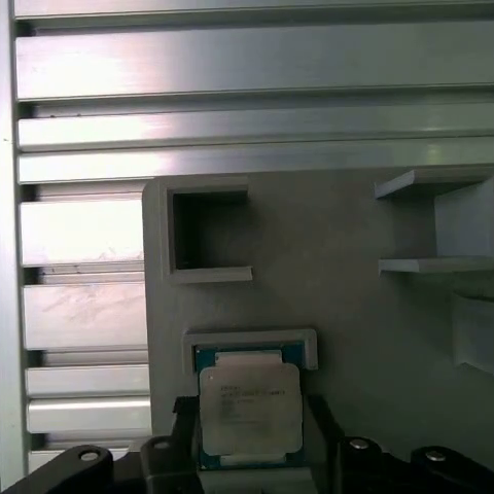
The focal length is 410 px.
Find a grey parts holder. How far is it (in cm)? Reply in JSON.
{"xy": [452, 205], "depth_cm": 17.2}
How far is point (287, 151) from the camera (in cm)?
19.5
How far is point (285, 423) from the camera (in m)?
0.171
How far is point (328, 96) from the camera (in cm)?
19.6
